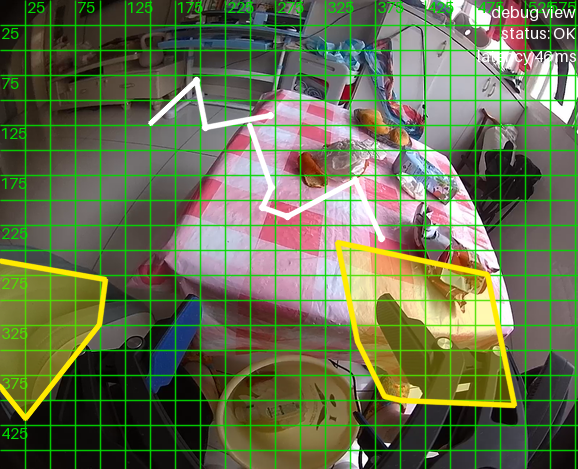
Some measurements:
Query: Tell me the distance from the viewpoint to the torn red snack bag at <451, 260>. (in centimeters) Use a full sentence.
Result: The torn red snack bag at <451, 260> lies at roughly 19.8 centimeters from the camera.
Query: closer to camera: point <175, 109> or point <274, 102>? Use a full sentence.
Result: Checking point <175, 109> against point <274, 102>, the one with less depth is point <274, 102>.
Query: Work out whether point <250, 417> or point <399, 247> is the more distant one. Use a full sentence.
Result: When point <250, 417> and point <399, 247> are compared by camera distance, the farther is point <250, 417>.
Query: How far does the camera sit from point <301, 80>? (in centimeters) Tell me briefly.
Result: Looking through the camera, point <301, 80> is about 103.1 centimeters away.
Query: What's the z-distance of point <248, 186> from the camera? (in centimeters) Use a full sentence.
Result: Relative to the camera, point <248, 186> sits at a depth of 22.9 centimeters.
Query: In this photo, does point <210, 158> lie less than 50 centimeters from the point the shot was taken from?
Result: no
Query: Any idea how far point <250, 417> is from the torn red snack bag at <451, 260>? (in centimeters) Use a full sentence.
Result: In the real scene, point <250, 417> and the torn red snack bag at <451, 260> are separated by 48.8 centimeters, point to point.
